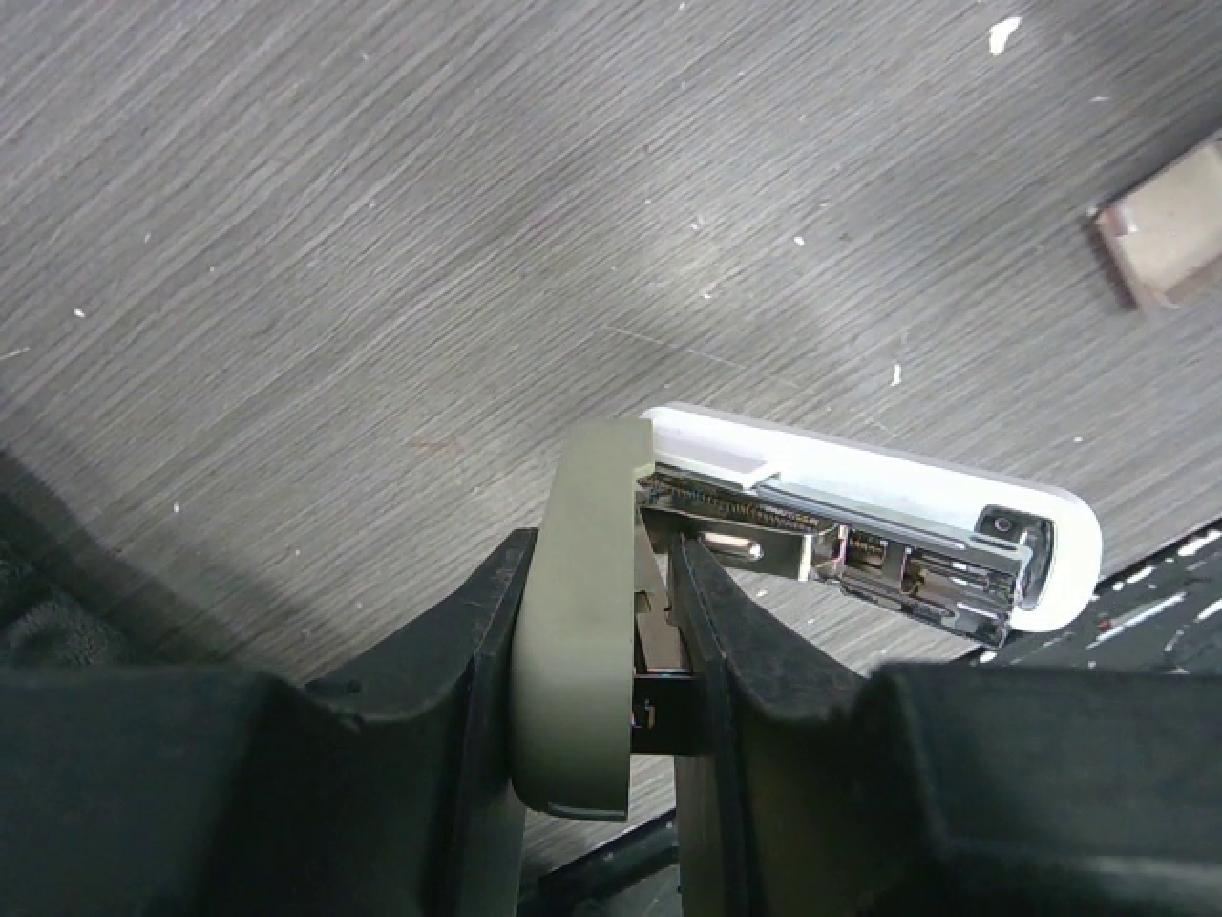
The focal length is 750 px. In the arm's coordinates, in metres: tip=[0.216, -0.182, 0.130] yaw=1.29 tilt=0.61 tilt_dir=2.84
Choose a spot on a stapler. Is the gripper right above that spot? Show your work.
Stapler: at (869, 535)
Going straight down, the gripper lands at: (600, 546)
Error right in the image ≈ 0.051 m
Error up in the image ≈ 0.005 m
Image right, in the arm's axes = (cos(yaw), sin(yaw)) = (cos(1.29), sin(1.29)) = (0.277, 0.961)
Image up, in the arm's axes = (-sin(yaw), cos(yaw)) = (-0.961, 0.277)
Move = error right × image right + error up × image up = 0.051 × (0.277, 0.961) + 0.005 × (-0.961, 0.277) = (0.009, 0.050) m
New position = tip + move = (0.216, -0.182) + (0.009, 0.050) = (0.225, -0.132) m
Length of the move = √(0.009² + 0.050²) = 0.051 m
Lined up (within 0.02 m)? 0.051 ≥ 0.02, so no
